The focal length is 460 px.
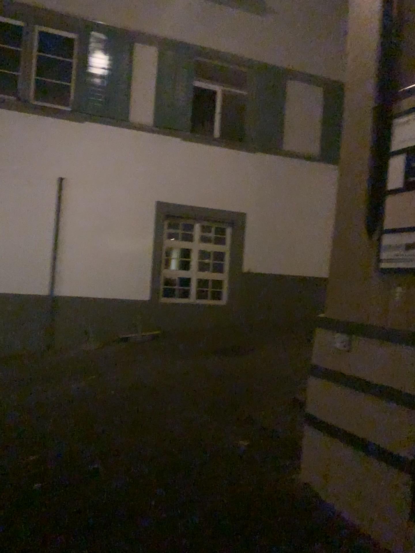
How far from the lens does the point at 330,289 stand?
3.28 metres

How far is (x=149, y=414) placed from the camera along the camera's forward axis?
464 cm

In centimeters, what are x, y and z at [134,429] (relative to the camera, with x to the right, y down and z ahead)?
(-68, 148, 428)

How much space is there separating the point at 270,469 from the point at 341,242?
5.80 ft

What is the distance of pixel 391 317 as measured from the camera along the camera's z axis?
278 cm

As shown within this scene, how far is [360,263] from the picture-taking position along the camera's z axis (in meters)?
3.06

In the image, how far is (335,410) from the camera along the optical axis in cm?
310

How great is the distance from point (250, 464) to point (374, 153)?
2450 millimetres

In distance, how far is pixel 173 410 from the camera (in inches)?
187

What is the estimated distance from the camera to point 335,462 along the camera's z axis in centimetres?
303

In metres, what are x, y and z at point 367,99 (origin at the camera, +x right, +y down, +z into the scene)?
(1.10, -1.17, 3.15)

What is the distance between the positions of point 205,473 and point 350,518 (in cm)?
108

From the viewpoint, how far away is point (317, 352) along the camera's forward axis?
332cm

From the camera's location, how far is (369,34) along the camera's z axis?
320 centimetres

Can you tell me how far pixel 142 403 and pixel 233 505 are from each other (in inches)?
83.2

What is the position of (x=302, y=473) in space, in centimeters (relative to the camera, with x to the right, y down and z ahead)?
(68, 145, 329)
